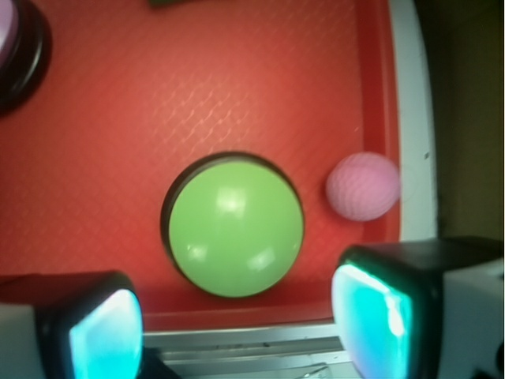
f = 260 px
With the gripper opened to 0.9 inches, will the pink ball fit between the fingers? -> No
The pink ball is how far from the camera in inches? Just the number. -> 5.6
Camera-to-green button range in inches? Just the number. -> 5.4
